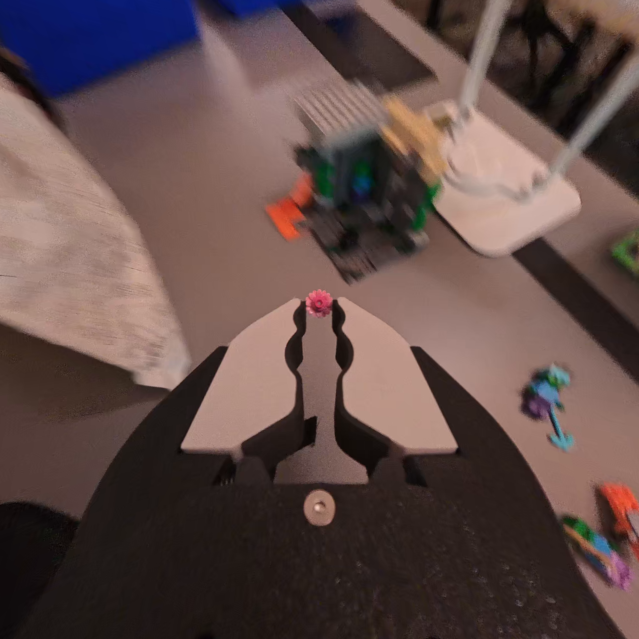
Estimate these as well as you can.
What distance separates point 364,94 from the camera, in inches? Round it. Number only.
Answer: 9
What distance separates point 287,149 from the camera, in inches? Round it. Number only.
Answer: 14
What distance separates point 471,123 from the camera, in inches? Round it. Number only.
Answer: 14
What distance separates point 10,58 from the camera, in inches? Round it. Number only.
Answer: 8
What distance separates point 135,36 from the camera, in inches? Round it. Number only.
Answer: 16
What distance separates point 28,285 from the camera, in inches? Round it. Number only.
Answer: 5
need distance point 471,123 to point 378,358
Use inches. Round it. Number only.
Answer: 17
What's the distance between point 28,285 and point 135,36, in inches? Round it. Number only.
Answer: 20
